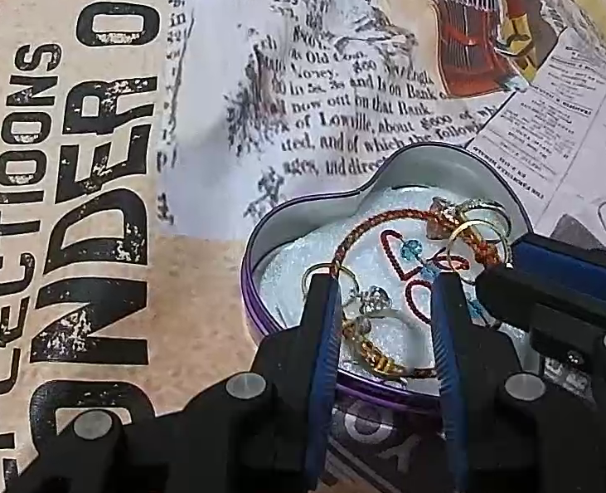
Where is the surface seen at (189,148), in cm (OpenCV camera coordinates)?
(-4.3, -3.5, 18.5)

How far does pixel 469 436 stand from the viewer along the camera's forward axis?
0.245 feet

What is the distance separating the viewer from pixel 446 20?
10.67 inches

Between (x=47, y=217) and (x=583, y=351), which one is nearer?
(x=583, y=351)

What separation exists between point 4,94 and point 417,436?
0.21 meters

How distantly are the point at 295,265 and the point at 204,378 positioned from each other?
49mm

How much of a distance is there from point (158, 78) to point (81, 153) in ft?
0.16

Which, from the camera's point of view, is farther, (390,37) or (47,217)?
(390,37)

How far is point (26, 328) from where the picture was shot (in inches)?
5.76

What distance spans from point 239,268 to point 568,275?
0.366ft

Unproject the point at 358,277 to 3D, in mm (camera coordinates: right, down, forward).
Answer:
(18, 10, 163)

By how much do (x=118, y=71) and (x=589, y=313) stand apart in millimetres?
201

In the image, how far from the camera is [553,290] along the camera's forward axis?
0.12 metres

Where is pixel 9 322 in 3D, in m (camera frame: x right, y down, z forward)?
(-0.101, 0.029, 0.152)

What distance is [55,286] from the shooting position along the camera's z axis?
151 millimetres

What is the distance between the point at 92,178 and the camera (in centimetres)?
17.8

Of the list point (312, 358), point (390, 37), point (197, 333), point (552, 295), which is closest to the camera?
point (312, 358)

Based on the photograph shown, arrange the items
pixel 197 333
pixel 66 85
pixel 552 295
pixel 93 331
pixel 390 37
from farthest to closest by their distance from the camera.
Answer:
1. pixel 390 37
2. pixel 66 85
3. pixel 197 333
4. pixel 93 331
5. pixel 552 295

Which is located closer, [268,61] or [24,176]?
[24,176]

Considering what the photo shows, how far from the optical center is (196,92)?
0.20 m

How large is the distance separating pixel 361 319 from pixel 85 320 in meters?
0.09

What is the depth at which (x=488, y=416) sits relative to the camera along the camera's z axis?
0.08 meters

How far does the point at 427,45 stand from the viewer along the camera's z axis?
255 millimetres
